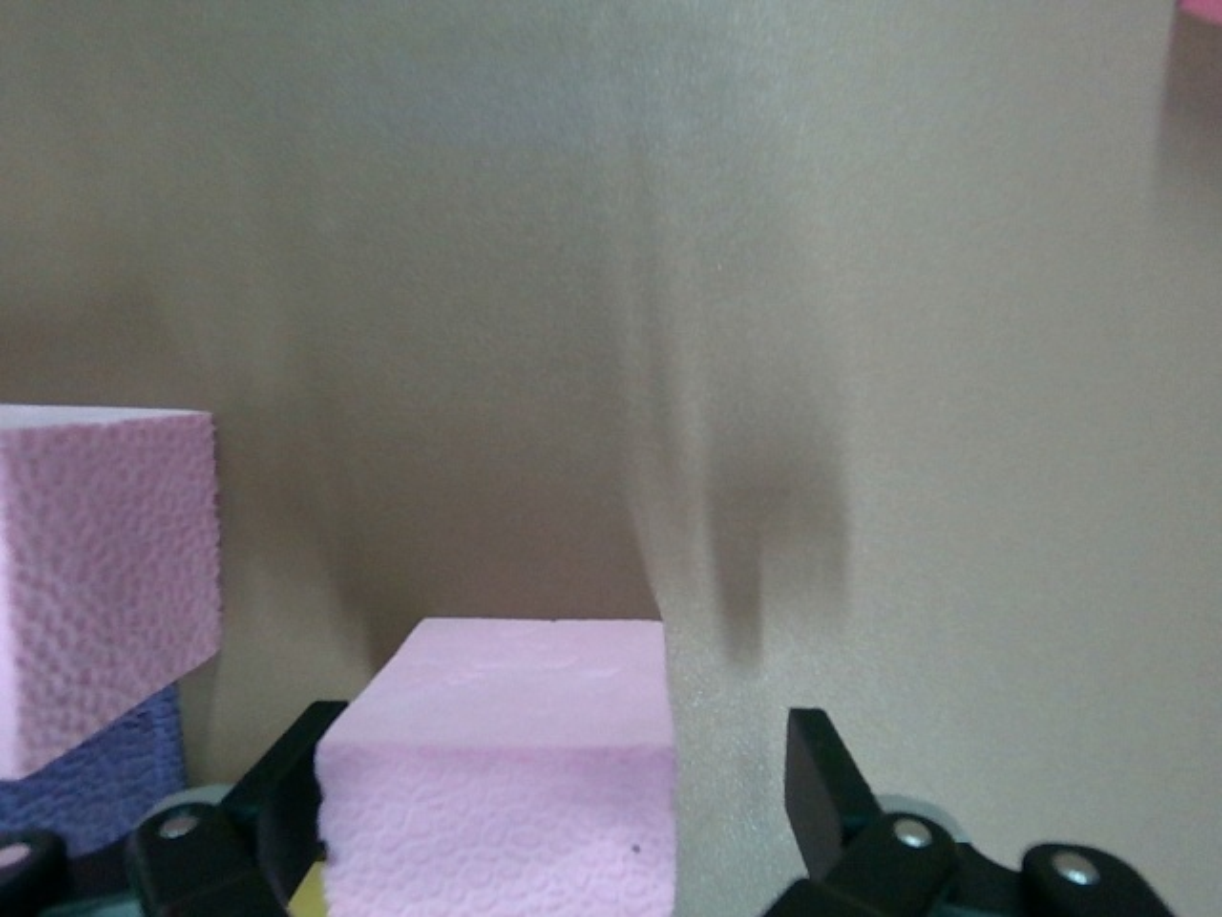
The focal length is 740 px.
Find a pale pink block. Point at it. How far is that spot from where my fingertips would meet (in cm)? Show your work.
Where the fingertips would meet: pixel (570, 746), depth ≈ 16.4 cm
Pale pink block: pixel (499, 772), depth ≈ 11.7 cm
Forward = object depth − fingertip depth = 11.7 − 16.4 = -4.7 cm
Right of the fingertips ≈ -0.8 cm
Down from the fingertips ≈ -1.4 cm
Distance = √(forward² + right² + down²) = √((-4.7)² + (-0.8)² + (-1.4)²) = 5.0 cm
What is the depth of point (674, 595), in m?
0.177
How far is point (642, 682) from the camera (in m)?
0.142
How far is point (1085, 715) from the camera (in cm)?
17.7
